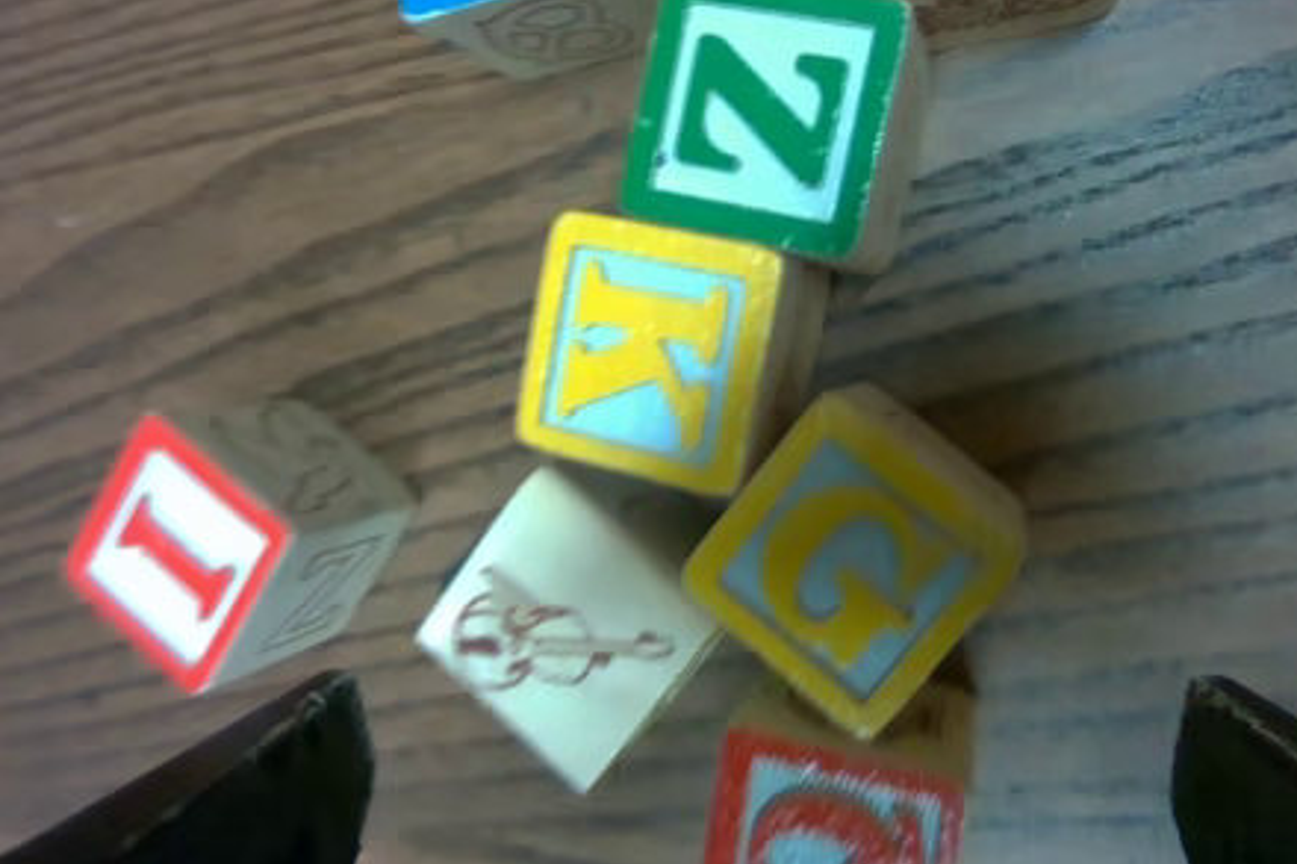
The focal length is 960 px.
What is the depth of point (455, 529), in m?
0.16
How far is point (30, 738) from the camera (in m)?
0.18
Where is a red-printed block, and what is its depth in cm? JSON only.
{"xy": [835, 838], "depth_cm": 11.2}
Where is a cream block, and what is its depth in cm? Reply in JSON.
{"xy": [555, 632], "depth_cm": 12.1}
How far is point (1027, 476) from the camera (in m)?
0.14
